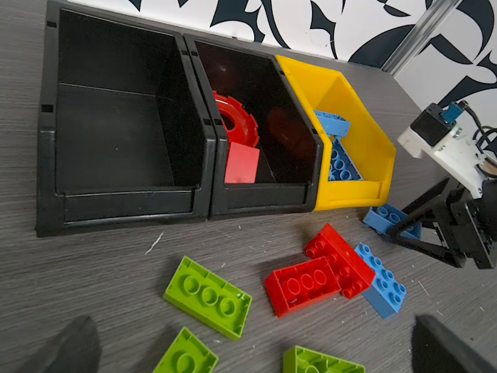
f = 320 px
Q: Which way must the yellow bin near (321, 86) move, left or right in the image, to line up with the gripper?
A: left
Q: Left or right: which way does the yellow bin near (321, 86) travel to reach the black bin near (125, 138) in this shot?
A: left
Q: In the camera view, which way is the black bin near (125, 138) from the studs-up blue brick near (385, 294): left or right?
A: left
